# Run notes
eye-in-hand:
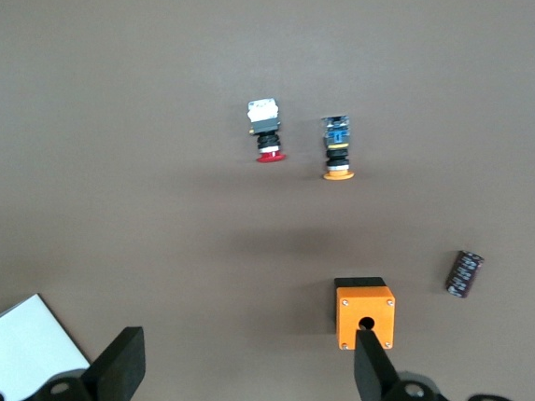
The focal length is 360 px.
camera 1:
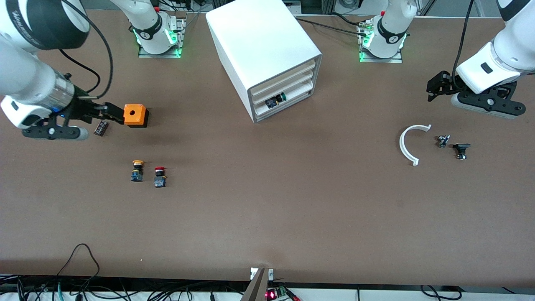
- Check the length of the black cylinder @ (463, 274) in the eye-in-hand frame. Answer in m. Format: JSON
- {"result_m": 0.066}
